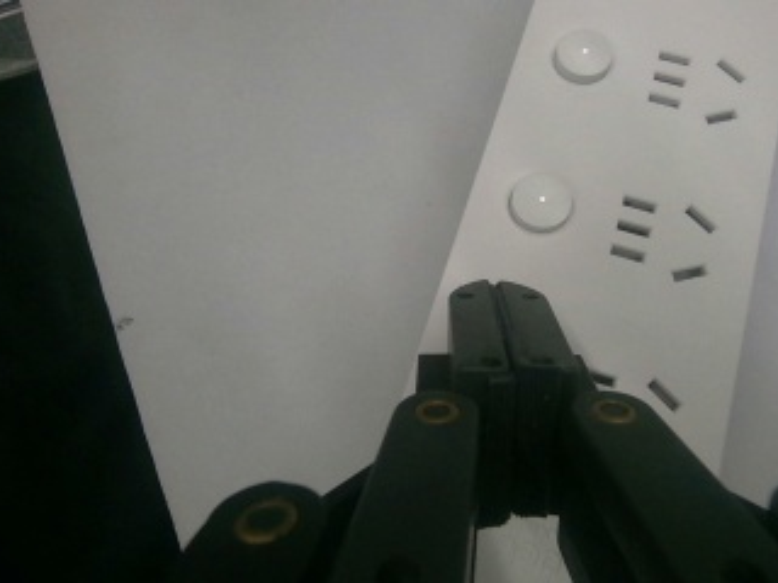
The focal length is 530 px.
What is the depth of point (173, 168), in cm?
16.4
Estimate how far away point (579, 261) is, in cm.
12.0
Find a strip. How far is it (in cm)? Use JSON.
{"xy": [652, 183], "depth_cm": 12.4}
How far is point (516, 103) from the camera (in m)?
0.133
